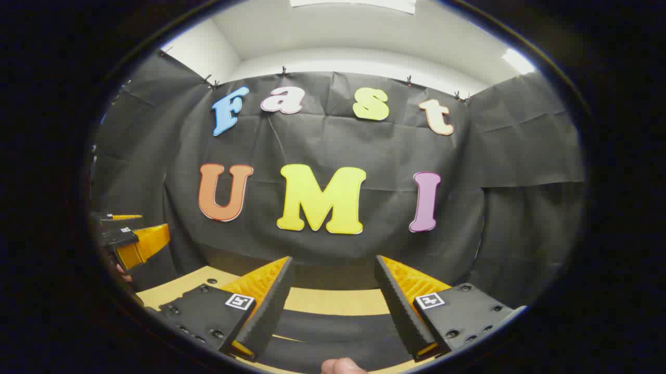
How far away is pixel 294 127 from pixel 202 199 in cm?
66.2

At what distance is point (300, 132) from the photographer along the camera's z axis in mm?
804

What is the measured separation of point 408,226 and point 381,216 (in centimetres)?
15.4

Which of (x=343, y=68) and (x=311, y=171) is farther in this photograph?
(x=343, y=68)

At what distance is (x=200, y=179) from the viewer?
28.58 inches

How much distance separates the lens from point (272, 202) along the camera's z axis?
730mm

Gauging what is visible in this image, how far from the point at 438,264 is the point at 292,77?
165.6 cm

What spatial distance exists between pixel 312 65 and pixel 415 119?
0.98 meters

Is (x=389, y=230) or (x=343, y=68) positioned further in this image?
(x=343, y=68)

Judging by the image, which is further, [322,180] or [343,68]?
[343,68]

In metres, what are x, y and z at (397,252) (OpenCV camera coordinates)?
(0.304, 0.336, 0.720)

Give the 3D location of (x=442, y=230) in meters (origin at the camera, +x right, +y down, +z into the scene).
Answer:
(0.589, 0.247, 0.760)

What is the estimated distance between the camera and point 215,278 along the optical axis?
591 millimetres

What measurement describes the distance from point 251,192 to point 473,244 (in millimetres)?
1320

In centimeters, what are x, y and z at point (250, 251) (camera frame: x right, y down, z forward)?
(-40.0, 32.7, 68.3)

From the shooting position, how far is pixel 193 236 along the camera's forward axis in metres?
0.65

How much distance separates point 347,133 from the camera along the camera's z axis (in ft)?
2.73

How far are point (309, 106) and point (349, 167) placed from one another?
19.07 inches

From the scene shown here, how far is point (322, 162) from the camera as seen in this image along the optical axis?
78.4cm

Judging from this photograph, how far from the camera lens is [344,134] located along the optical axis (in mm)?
829

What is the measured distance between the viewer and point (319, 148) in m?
0.80
